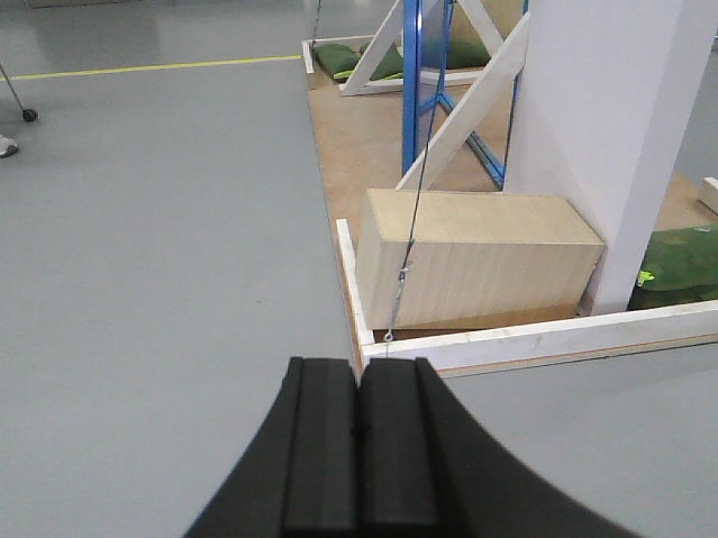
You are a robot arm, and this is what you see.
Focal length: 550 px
* **the spot at <232, 115> range from camera:** 8.3 feet.
* **straight-line distance the spot at <166, 363> to the spot at <574, 76>:** 3.8 feet.
* **range to the spot at <166, 363>:** 4.4 feet.
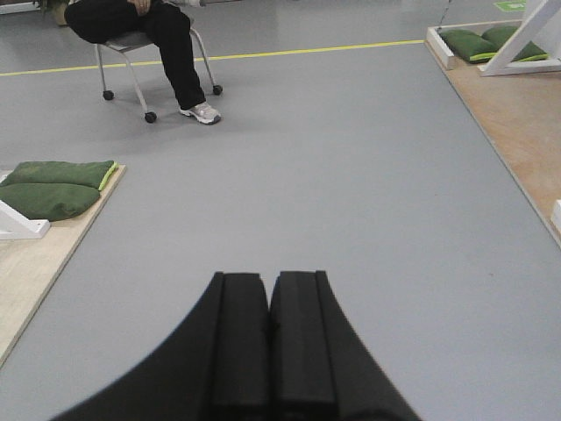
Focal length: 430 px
* **the spot at <477, 94> range from camera:** 6.9 feet.
* **straight-line distance the spot at <421, 89> to the spot at <477, 94>:** 0.9 feet.
* **range to the spot at <171, 175>:** 6.1 feet.
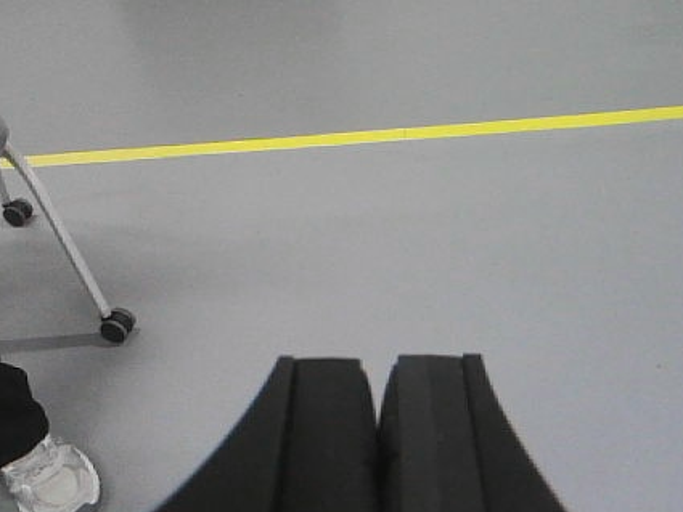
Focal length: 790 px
* **the spot at <571, 52> range from camera:** 6.8 feet.
* **straight-line distance the spot at <571, 52> to the spot at <106, 63>:** 4.5 feet.
* **range to the spot at <330, 256>:** 5.1 feet.
